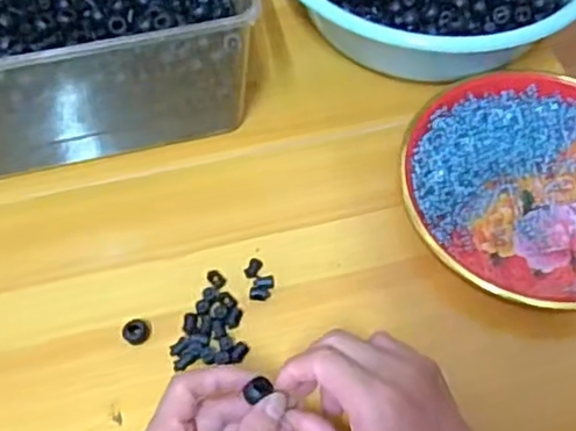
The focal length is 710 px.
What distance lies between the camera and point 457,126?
1.837ft

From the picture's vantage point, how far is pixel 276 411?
431mm

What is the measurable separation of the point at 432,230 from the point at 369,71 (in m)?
0.17

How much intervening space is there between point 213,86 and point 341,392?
252 mm

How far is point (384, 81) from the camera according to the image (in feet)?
2.02

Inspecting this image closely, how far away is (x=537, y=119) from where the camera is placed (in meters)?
0.56

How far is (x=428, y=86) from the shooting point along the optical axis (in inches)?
23.70

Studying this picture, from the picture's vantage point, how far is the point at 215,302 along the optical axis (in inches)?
20.31

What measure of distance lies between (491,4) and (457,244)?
198 millimetres

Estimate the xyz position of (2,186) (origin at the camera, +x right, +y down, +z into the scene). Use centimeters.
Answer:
(-22.8, -2.5, 59.1)

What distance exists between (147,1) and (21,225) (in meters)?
0.20

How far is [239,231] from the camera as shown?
57.0cm

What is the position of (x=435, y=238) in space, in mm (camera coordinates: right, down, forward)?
(111, 17, 522)

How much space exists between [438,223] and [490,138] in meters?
0.08

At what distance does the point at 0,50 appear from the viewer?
520mm

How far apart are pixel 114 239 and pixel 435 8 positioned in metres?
0.32

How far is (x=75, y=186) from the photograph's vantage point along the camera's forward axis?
598 mm

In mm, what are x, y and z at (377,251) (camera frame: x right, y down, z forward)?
(68, 26, 525)
